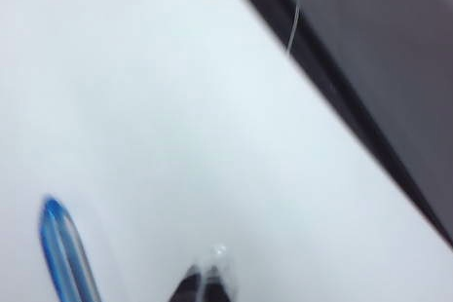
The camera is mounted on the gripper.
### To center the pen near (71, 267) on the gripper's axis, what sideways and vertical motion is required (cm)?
7.3 cm left, then 9.7 cm down.

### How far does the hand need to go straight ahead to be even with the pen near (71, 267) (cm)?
Roughly 7.8 cm.

